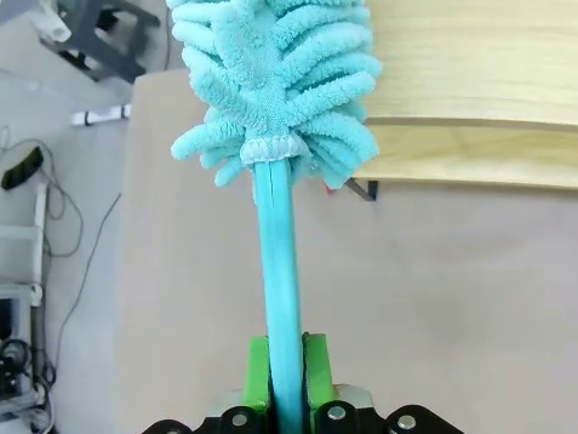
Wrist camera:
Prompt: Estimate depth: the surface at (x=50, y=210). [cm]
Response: It's 193.3 cm away.

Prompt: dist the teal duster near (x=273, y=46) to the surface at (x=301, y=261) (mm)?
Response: Close to 475 mm.

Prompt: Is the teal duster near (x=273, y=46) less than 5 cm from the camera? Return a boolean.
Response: False

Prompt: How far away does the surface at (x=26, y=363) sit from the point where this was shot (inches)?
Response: Estimated at 68.3 in.

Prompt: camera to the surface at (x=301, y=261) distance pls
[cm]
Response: Roughly 57.6 cm from the viewpoint.

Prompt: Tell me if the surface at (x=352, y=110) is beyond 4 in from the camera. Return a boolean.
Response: True

